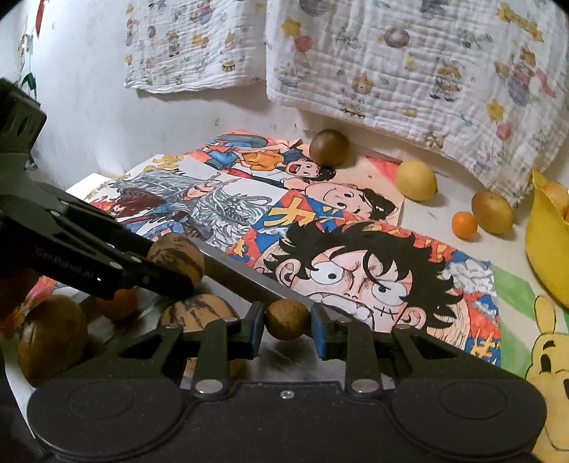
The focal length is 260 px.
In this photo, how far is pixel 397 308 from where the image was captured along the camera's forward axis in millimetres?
202

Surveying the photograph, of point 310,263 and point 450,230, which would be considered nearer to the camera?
point 310,263

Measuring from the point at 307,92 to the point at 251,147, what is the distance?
0.15m

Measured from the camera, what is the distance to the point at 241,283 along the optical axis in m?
0.21

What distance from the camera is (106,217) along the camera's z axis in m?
0.18

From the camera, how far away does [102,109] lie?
735mm

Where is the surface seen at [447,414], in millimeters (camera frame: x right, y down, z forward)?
(34, 35, 40)

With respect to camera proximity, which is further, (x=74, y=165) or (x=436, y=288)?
(x=74, y=165)

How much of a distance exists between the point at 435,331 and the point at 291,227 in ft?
0.58

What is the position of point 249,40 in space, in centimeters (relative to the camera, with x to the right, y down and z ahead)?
(-6.5, -34.7, 35.2)

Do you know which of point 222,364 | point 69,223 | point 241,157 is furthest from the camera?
point 241,157

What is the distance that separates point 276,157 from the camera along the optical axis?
0.43 metres

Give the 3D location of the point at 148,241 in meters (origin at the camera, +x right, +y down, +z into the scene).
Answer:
(-0.116, -0.003, 0.200)

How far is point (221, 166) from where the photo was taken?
396mm

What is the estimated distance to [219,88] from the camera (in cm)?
42.9

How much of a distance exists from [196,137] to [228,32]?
0.917ft

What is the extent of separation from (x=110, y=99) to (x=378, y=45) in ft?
2.90

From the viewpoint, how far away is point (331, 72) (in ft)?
1.05

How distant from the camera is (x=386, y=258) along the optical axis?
0.24 meters

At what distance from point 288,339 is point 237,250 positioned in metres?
0.13

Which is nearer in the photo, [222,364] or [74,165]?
[222,364]

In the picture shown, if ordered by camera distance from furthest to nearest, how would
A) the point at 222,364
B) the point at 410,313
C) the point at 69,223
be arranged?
the point at 410,313 > the point at 69,223 > the point at 222,364

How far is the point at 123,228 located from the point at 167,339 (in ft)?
0.50
